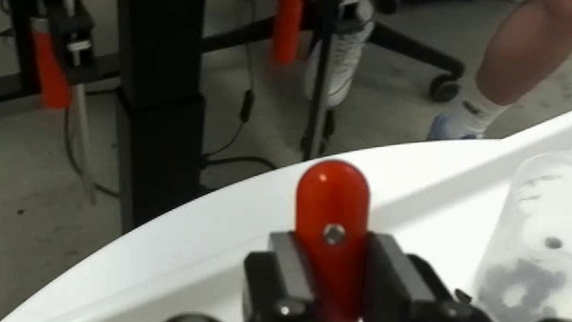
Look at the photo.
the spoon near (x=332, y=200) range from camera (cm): 16.4
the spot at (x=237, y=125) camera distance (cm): 142.3
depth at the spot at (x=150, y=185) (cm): 65.4
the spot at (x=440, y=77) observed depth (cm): 159.9
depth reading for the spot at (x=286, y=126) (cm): 145.8
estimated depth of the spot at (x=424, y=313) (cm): 13.4
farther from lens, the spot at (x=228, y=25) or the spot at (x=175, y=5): spot at (x=228, y=25)
